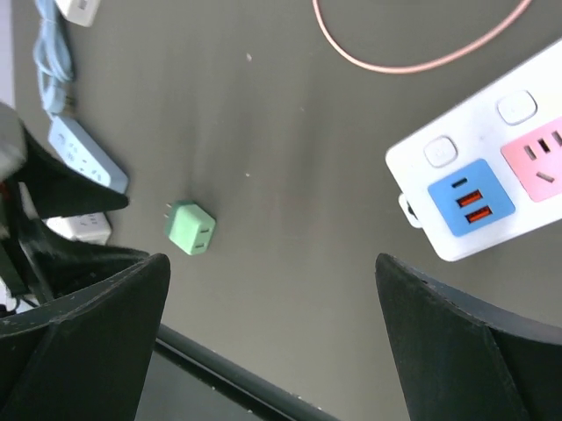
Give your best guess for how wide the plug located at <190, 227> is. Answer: I'd say 51 mm.
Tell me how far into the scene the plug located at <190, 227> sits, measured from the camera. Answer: Roughly 337 mm from the viewpoint.
